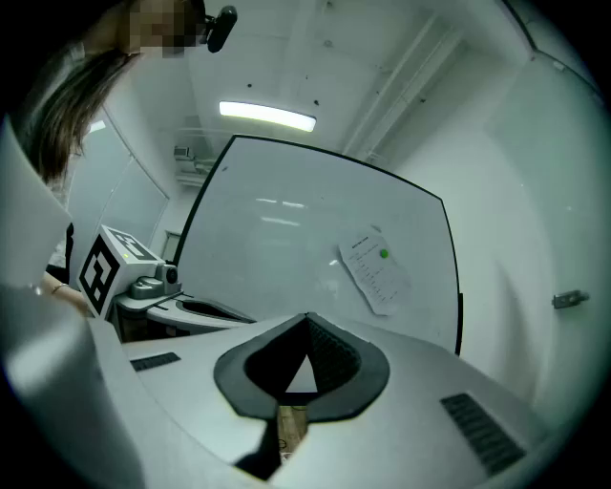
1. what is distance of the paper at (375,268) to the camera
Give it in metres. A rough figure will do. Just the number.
0.45
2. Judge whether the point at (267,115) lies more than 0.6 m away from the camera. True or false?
True
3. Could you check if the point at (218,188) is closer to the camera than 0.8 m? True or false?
True
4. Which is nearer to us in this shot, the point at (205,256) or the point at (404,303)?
point at (205,256)
